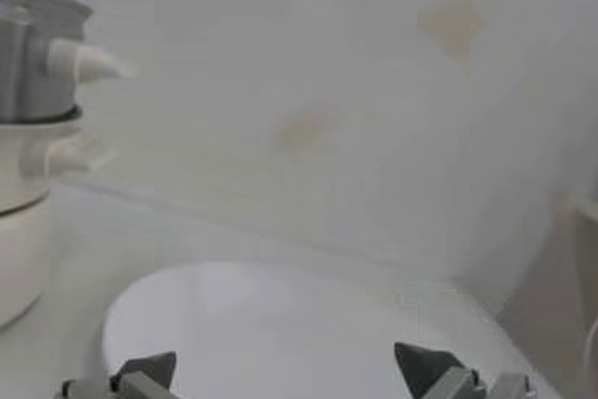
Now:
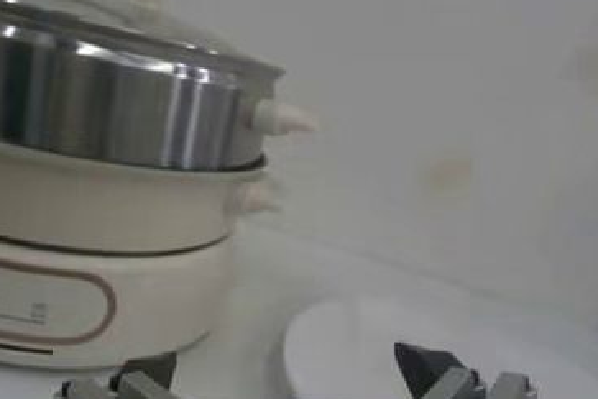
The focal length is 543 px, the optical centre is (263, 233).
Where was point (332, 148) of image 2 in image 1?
[181, 106]
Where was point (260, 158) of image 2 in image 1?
[73, 110]
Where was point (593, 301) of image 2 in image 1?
[439, 255]
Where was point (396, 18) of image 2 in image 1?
out of view
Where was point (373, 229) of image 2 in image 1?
[228, 191]
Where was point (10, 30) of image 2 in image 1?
out of view
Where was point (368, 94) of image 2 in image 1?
[217, 48]
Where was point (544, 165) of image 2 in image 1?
[392, 123]
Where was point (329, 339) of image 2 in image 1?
[168, 311]
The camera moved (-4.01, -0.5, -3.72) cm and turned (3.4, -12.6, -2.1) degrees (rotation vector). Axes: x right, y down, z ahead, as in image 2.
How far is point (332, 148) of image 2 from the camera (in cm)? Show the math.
Same point in image 1: (181, 106)
Lens distortion: small
Corrected for the turn = (181, 106) rotated by (-3.4, 12.6, 2.1) degrees = (305, 140)
Shift in x = 305 - 332 = -27 px
Pixels from centre = 305 - 263 = 42 px
Depth = (focal length · move right - pixels from centre · move ahead) / shift = (543 · (-4.01) - 42 · (-3.72)) / (-27) = (-2177.43 - (-156.24)) / (-27) = -2021.19 / (-27) = 74.9 cm
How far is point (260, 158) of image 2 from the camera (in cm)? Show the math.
Same point in image 1: (73, 110)
Lens distortion: small
Corrected for the turn = (73, 110) rotated by (-3.4, 12.6, 2.1) degrees = (204, 144)
Shift in x = 204 - 260 = -56 px
Pixels from centre = 204 - 263 = -59 px
Depth = (focal length · move right - pixels from centre · move ahead) / shift = (543 · (-4.01) - (-59) · (-3.72)) / (-56) = (-2177.43 - 219.48) / (-56) = -2396.91 / (-56) = 42.8 cm
